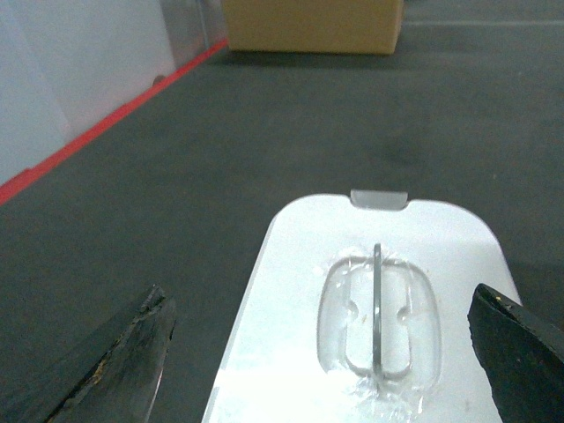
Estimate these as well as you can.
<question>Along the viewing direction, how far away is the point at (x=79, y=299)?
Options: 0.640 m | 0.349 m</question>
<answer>0.349 m</answer>
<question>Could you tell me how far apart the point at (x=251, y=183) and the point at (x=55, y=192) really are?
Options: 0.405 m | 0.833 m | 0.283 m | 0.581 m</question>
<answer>0.283 m</answer>
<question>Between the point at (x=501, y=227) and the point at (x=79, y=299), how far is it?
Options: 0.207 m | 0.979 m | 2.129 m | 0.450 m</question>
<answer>0.450 m</answer>
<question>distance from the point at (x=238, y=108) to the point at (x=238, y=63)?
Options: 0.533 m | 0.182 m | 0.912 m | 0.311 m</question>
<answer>0.311 m</answer>
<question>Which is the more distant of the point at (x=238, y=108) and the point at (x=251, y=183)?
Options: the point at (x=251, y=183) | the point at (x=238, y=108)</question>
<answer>the point at (x=238, y=108)</answer>
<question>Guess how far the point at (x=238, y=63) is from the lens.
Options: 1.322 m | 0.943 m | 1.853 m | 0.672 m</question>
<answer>0.943 m</answer>
